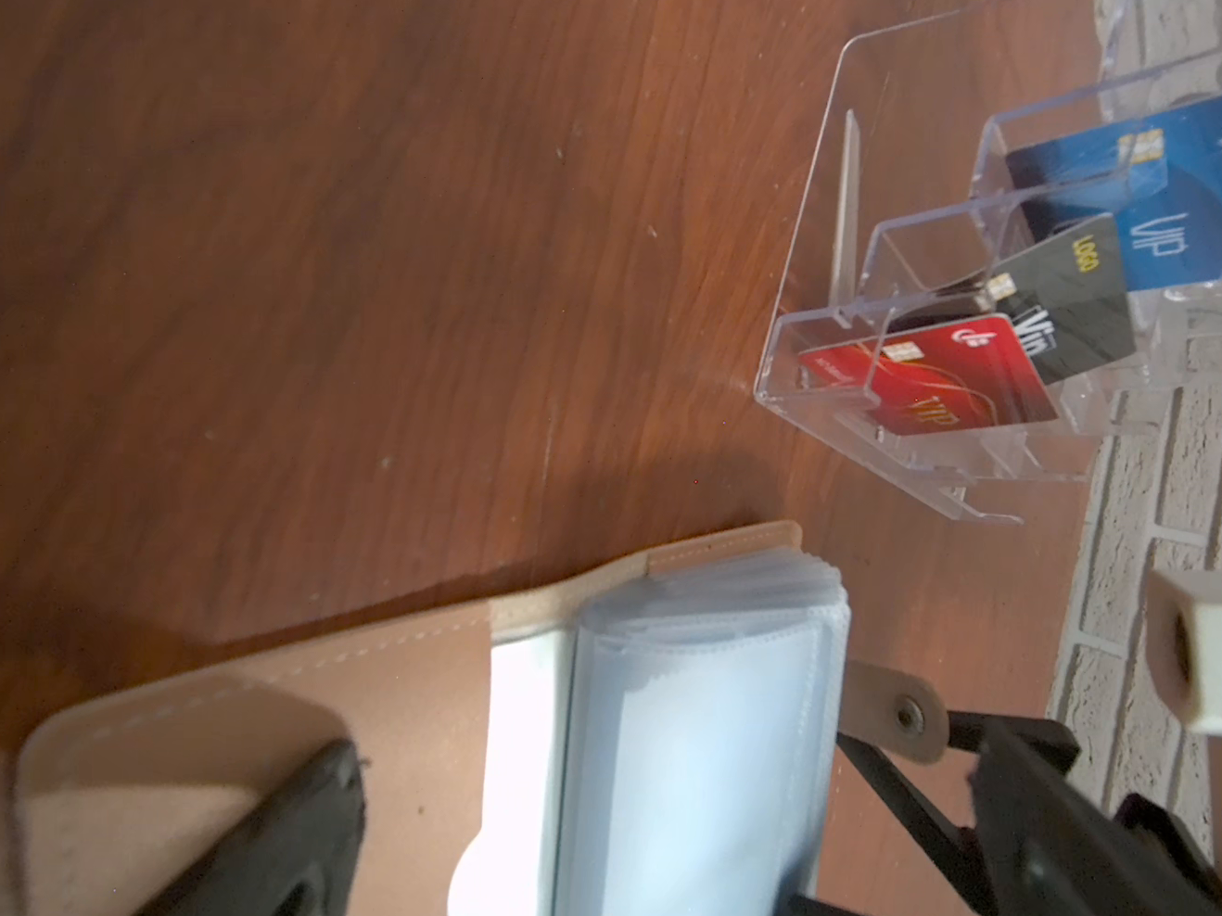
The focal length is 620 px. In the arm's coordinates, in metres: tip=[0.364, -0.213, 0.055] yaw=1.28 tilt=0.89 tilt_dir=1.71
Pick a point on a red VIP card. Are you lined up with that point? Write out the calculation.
Red VIP card: at (956, 376)
Spot straight below the gripper: (522, 662)
Gap right in the picture ≈ 0.117 m
Gap up in the picture ≈ 0.044 m
Picture right, in the arm's axes = (cos(yaw), sin(yaw)) = (cos(1.28), sin(1.28)) = (0.287, 0.958)
Picture up, in the arm's axes = (-sin(yaw), cos(yaw)) = (-0.958, 0.287)
Move = gap right · picture right + gap up · picture up = 0.117 · (0.287, 0.958) + 0.044 · (-0.958, 0.287) = (-0.009, 0.125) m
Goal = tip + move = (0.364, -0.213) + (-0.009, 0.125) = (0.355, -0.088) m
Distance to move = √((-0.009)² + 0.125²) = 0.125 m
Lined up (within 0.02 m)? 0.125 ≥ 0.02, so no
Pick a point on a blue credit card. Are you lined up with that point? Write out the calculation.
Blue credit card: at (1197, 198)
Spot straight below the gripper: (522, 662)
Gap right in the picture ≈ 0.135 m
Gap up in the picture ≈ 0.087 m
Picture right, in the arm's axes = (cos(yaw), sin(yaw)) = (cos(1.28), sin(1.28)) = (0.287, 0.958)
Picture up, in the arm's axes = (-sin(yaw), cos(yaw)) = (-0.958, 0.287)
Move = gap right · picture right + gap up · picture up = 0.135 · (0.287, 0.958) + 0.087 · (-0.958, 0.287) = (-0.045, 0.154) m
Goal = tip + move = (0.364, -0.213) + (-0.045, 0.154) = (0.319, -0.059) m
Distance to move = √((-0.045)² + 0.154²) = 0.160 m
Lined up (within 0.02 m)? 0.160 ≥ 0.02, so no
